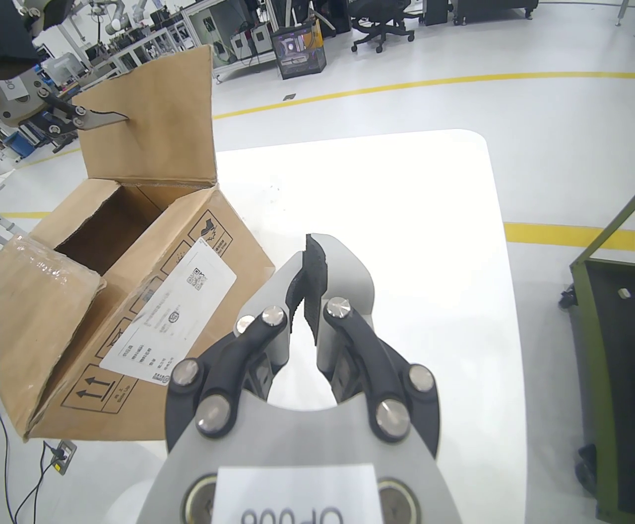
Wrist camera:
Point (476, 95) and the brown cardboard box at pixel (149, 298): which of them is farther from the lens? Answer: Point (476, 95), I'd say.
